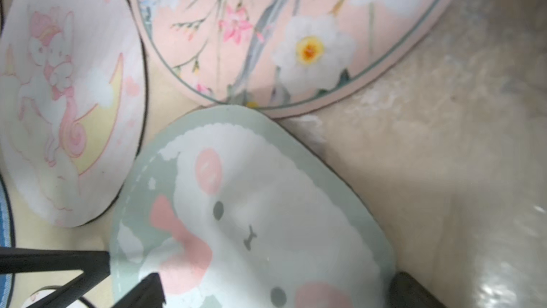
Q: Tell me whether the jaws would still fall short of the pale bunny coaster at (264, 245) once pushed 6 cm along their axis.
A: No.
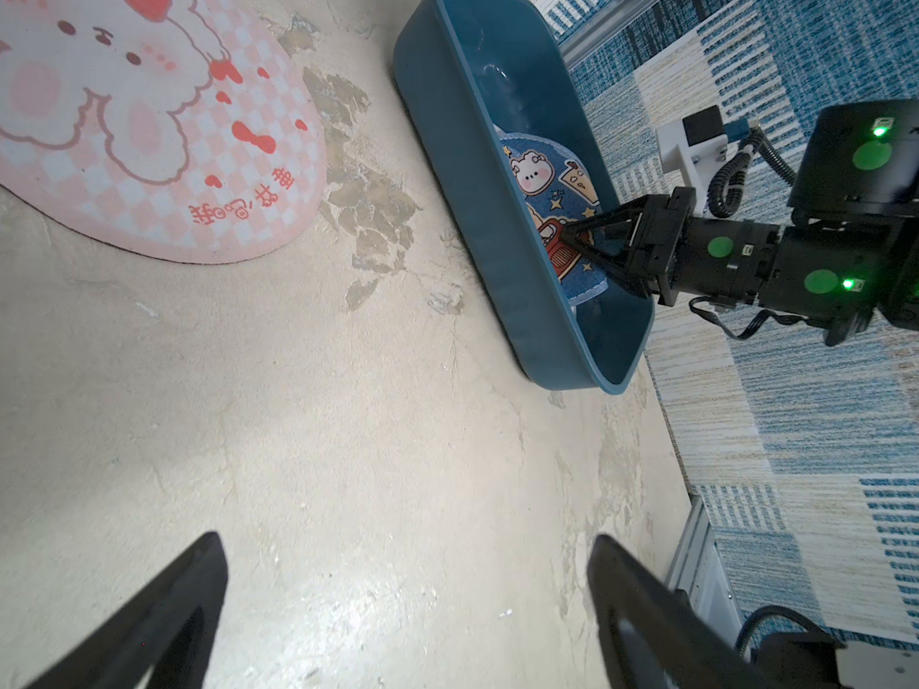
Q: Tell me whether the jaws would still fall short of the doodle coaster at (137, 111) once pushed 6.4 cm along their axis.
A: Yes.
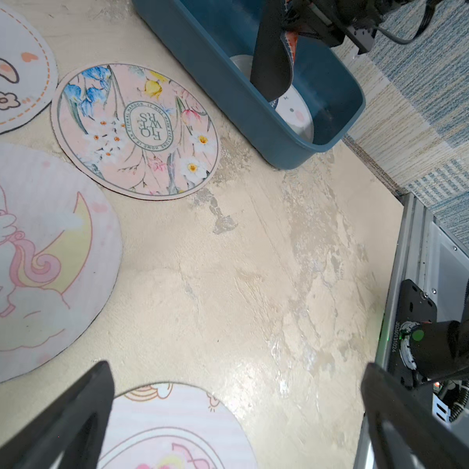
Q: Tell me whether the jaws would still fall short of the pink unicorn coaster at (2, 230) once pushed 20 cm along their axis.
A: No.
